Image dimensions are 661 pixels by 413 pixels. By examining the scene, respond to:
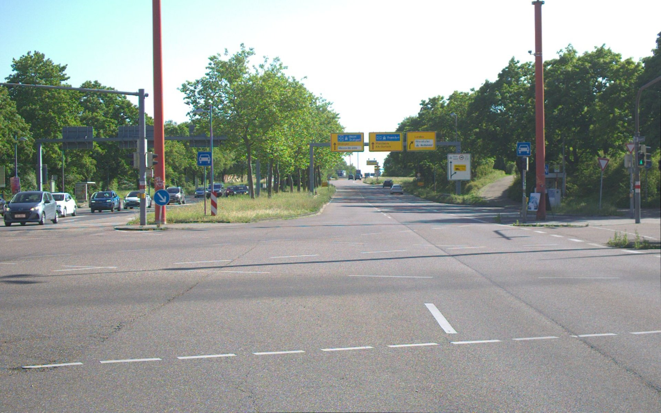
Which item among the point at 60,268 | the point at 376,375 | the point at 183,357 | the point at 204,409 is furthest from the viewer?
the point at 60,268

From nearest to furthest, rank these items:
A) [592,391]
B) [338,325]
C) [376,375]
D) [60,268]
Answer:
[592,391], [376,375], [338,325], [60,268]

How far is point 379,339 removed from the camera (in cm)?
1215

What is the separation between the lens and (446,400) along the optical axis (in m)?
8.73

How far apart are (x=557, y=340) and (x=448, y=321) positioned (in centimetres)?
181

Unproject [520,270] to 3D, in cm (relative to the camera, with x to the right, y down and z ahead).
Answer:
(350, 123, 2145)

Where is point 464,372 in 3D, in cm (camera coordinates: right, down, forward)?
(116, 144, 1006)

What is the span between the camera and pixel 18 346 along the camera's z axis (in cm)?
1159

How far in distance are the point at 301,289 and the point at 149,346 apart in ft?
20.0

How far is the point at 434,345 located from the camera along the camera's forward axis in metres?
11.8

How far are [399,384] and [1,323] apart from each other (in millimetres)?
5717

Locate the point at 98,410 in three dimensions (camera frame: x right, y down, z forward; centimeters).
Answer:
(-163, 147, 839)

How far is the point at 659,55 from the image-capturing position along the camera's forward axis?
234 feet

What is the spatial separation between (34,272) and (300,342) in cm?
1011

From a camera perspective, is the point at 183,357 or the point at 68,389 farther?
the point at 183,357

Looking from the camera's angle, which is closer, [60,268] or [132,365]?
[132,365]

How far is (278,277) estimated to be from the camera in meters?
19.8

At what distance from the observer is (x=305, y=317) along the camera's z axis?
1392cm

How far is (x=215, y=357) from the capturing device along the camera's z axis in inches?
425

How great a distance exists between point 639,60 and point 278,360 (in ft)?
211

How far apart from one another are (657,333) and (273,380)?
16.3 feet

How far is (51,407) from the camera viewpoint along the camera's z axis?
8.51 m

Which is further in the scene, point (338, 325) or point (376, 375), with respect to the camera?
point (338, 325)
